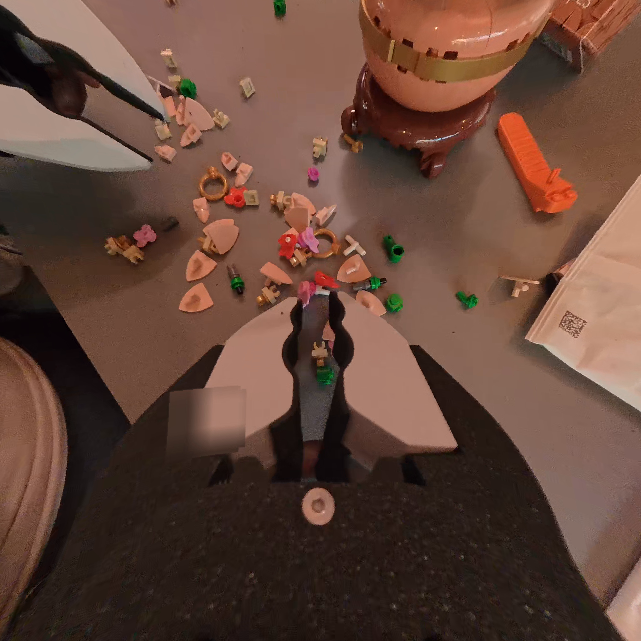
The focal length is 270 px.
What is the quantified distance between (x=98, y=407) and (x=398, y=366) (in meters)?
0.259

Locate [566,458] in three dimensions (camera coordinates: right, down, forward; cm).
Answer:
(12.3, 6.9, 13.4)

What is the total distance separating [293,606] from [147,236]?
184 millimetres

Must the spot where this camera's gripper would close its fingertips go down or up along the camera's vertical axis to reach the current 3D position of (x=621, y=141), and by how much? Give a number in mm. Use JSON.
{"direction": "up", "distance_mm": 103}

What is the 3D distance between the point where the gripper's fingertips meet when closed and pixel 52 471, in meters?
0.210

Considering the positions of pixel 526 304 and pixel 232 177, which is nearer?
pixel 526 304

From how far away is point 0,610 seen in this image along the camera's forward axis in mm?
147

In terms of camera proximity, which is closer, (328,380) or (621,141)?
(328,380)

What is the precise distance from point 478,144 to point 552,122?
52 millimetres

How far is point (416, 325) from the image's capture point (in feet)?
0.496

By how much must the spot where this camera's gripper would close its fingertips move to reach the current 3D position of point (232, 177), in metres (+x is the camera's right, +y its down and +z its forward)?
(-0.056, -0.083, 0.033)

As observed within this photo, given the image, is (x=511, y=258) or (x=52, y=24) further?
(x=511, y=258)

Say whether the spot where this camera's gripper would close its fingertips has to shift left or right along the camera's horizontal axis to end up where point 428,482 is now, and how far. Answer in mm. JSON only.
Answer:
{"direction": "right", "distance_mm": 24}

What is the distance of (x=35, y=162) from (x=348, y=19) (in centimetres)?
24.5

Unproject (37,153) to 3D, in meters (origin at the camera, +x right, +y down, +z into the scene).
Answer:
(-0.120, -0.071, 0.114)

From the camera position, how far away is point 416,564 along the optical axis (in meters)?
0.043

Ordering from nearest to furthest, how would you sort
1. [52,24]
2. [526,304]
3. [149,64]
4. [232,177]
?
[52,24] → [526,304] → [232,177] → [149,64]

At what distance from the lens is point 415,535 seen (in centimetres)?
4.6

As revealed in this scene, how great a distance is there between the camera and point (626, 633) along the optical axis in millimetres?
113

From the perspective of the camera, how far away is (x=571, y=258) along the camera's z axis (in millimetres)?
155

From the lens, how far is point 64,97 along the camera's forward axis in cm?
13.9

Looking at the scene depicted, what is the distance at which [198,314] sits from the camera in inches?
6.18

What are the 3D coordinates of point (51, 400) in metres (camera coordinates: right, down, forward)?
(-0.193, 0.058, 0.193)

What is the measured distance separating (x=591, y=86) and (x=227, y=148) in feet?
0.811

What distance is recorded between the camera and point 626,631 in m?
0.113

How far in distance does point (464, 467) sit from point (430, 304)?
10.7 cm

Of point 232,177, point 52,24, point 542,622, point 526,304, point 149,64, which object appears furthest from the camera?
point 149,64
